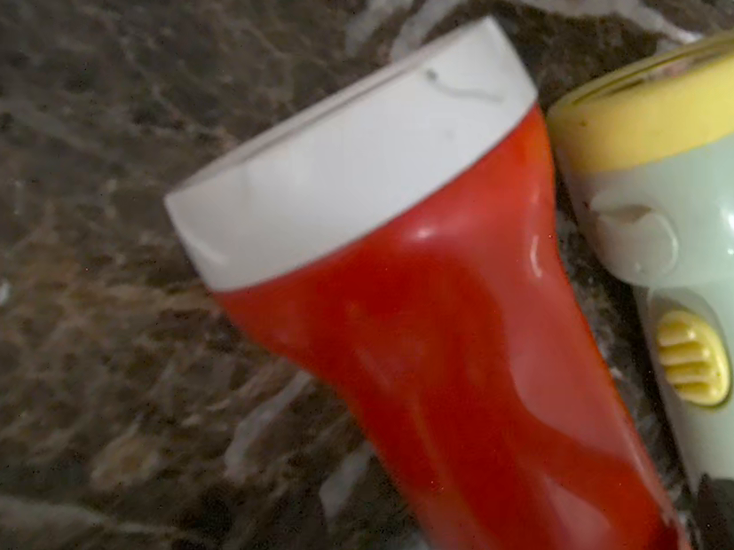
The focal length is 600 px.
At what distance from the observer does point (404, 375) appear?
0.075 meters

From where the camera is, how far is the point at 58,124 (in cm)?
9.6

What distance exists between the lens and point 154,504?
0.104 meters

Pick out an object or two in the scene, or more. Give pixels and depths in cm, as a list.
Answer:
- white-rimmed red flashlight (447, 337): 7.3 cm

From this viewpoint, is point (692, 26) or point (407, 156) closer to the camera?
point (407, 156)

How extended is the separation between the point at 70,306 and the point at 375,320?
0.050 metres

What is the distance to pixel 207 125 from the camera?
0.330 feet

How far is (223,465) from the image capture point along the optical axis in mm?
106

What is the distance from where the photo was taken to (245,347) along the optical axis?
4.13 inches

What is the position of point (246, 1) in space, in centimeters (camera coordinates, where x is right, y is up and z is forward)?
(-1.9, 4.2, 10.0)

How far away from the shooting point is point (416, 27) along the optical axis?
10.8 cm

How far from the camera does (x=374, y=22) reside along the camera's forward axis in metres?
0.106

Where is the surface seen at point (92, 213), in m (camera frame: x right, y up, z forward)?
(-0.038, 0.009, 0.098)

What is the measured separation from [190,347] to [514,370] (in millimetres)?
52

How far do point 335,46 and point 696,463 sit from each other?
0.327 ft

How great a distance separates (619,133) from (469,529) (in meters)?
0.058

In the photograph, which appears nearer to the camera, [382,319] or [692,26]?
[382,319]
